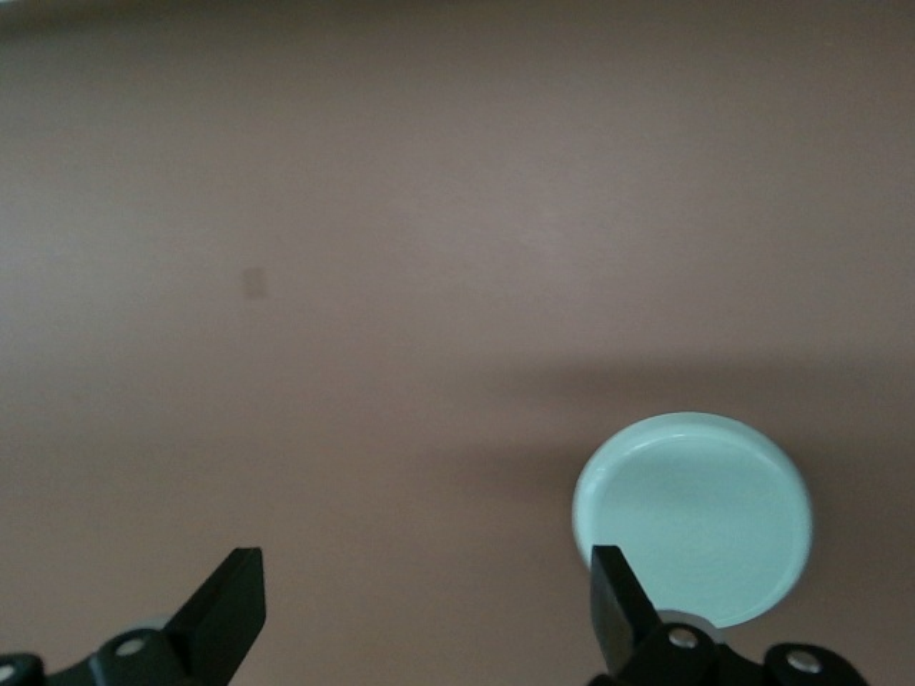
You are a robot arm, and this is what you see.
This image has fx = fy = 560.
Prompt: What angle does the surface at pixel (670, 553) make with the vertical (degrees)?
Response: 89

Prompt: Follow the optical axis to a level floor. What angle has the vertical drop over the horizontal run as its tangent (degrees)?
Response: 74

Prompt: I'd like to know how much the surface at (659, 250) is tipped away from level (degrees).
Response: 0

